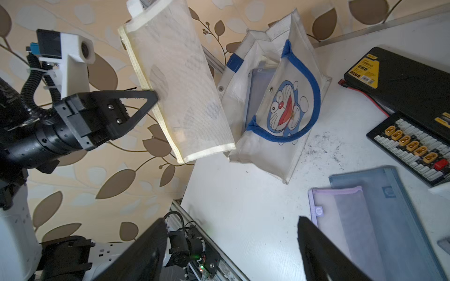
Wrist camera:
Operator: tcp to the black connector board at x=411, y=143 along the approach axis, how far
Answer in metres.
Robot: 0.20 m
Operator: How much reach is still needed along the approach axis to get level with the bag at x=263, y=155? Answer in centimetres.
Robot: 26 cm
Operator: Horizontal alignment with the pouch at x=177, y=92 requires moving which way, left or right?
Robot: Left
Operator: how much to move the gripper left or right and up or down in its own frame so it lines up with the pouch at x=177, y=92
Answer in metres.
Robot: 0.09 m left and 0.03 m up
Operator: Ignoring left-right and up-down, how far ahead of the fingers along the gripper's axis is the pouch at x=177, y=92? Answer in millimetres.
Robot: 204 mm
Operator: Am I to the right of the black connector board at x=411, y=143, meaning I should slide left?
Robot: No
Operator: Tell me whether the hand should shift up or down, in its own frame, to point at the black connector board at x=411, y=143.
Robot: Down
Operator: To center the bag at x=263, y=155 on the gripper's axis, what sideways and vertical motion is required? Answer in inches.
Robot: 3 in right and 5 in down
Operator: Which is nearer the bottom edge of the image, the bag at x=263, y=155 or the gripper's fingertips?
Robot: The gripper's fingertips
